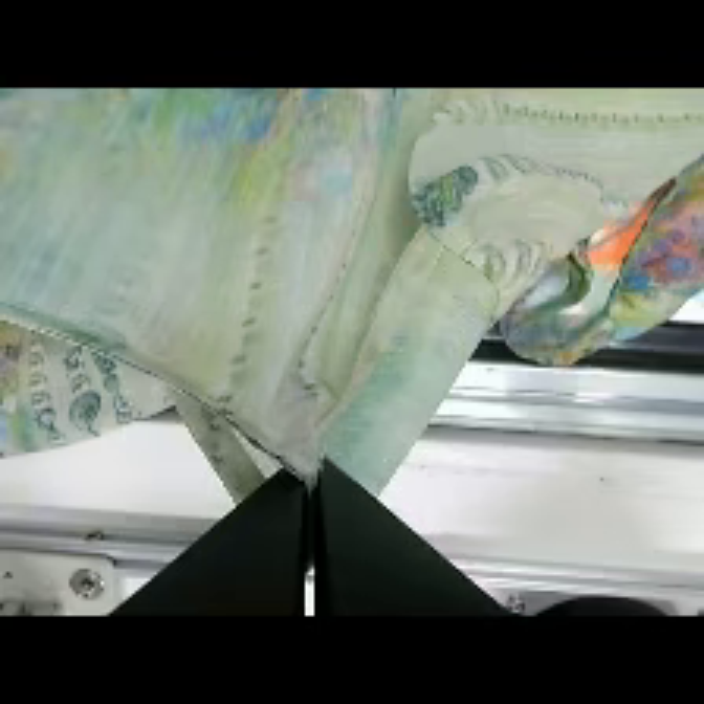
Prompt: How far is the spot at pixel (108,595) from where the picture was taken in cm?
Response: about 42.4 centimeters

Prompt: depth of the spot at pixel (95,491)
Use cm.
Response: about 40.7 centimeters

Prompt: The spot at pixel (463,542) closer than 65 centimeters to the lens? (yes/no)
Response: yes

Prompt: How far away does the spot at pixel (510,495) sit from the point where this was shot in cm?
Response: about 38.6 centimeters

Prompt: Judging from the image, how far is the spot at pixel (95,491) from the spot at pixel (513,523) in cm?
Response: about 23.3 centimeters

